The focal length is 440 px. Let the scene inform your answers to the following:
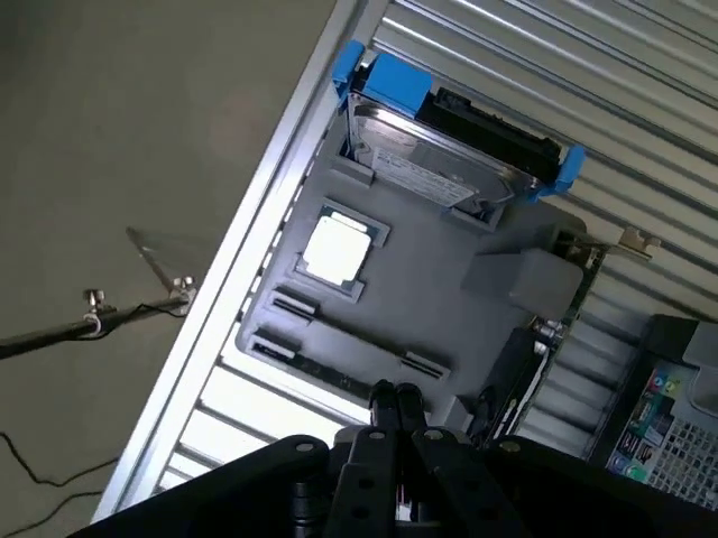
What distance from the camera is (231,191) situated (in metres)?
1.21

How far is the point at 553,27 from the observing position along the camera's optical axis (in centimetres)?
35.2

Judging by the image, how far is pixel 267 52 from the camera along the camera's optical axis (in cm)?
121.1

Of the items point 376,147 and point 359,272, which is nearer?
point 376,147

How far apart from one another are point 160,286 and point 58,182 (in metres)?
0.41

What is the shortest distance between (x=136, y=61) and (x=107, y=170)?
12.47 inches

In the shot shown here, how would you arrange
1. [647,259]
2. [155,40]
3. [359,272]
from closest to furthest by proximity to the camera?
[647,259] → [359,272] → [155,40]

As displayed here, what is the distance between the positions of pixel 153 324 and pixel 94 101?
64.3 cm

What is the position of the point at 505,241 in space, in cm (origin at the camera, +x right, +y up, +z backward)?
(11.4, 2.5, -34.3)

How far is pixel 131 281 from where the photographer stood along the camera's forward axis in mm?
1222

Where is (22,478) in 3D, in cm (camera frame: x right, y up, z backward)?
(-95.9, -58.5, -125.0)

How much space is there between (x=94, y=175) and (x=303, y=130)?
1.12 meters

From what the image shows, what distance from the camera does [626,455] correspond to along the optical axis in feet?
1.07

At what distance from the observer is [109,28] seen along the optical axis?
1216 mm

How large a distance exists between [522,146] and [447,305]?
0.17 metres

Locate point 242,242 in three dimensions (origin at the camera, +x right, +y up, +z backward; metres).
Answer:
(-0.092, 0.025, -0.353)

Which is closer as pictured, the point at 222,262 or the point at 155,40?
the point at 222,262

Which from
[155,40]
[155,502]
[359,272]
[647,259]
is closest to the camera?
[155,502]

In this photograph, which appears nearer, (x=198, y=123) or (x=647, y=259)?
(x=647, y=259)

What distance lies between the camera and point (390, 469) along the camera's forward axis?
9.3 centimetres

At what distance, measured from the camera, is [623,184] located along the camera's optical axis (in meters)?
0.35

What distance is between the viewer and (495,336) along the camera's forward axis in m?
0.34

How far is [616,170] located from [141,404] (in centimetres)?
128.4
